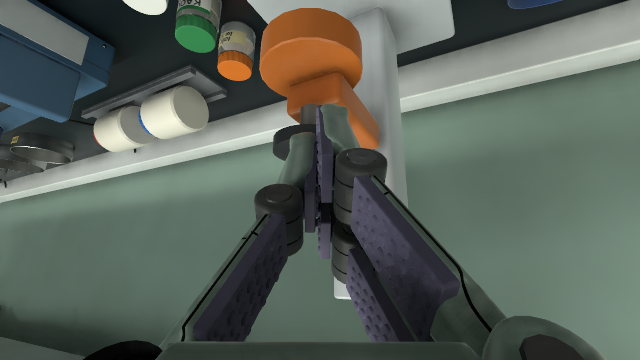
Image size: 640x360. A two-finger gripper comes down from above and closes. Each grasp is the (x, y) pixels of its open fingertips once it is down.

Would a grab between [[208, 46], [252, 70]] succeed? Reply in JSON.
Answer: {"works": true}

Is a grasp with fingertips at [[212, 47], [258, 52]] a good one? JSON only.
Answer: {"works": true}

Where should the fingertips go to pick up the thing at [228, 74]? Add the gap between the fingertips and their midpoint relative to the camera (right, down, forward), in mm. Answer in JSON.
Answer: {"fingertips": [[212, 50], [259, 60]], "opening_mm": 76, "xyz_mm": [-140, -208, 514]}

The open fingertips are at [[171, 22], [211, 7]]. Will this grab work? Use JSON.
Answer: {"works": true}

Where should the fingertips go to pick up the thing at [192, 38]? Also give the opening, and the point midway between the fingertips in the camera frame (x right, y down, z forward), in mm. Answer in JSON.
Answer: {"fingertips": [[168, 13], [225, 31]], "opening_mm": 78, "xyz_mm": [-177, -228, 446]}

